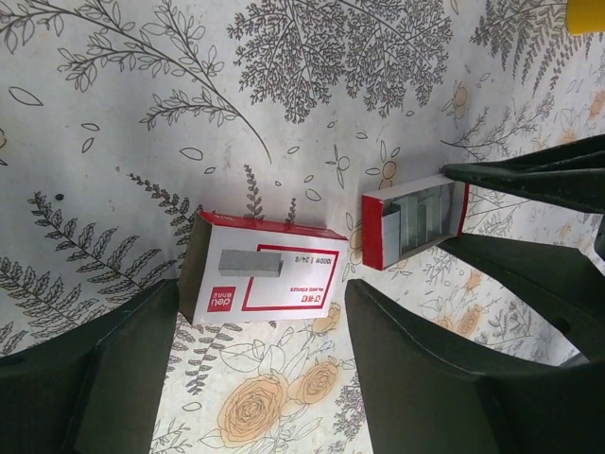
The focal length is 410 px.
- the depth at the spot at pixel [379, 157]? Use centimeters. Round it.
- Roughly 20 centimeters.
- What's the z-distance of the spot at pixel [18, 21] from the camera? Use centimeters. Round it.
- Estimated at 10 centimeters.
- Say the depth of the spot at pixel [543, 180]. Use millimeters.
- Somewhere near 184 millimeters.
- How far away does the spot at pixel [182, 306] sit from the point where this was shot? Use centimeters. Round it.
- Around 14 centimeters.
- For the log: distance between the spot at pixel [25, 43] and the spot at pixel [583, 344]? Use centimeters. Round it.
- About 23 centimeters.
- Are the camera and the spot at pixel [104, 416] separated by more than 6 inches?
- No.
